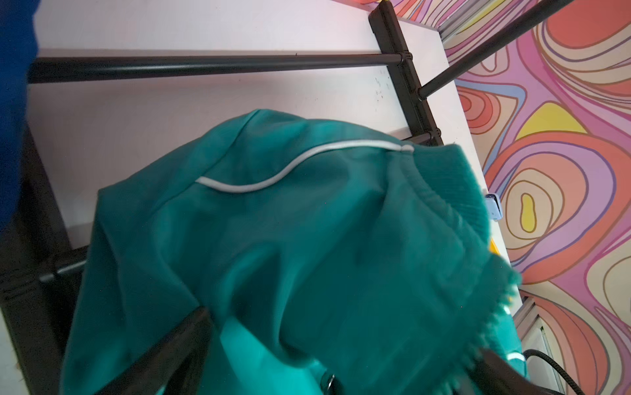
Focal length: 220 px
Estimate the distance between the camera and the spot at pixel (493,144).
Around 604 mm.
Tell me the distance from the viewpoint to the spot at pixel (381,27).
Around 458 mm.
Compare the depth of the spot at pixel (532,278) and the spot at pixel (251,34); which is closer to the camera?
The spot at pixel (251,34).
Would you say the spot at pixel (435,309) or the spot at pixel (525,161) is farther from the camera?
The spot at pixel (525,161).
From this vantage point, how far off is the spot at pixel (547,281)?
Around 551 mm.
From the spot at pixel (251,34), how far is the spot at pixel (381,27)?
Around 284 mm.
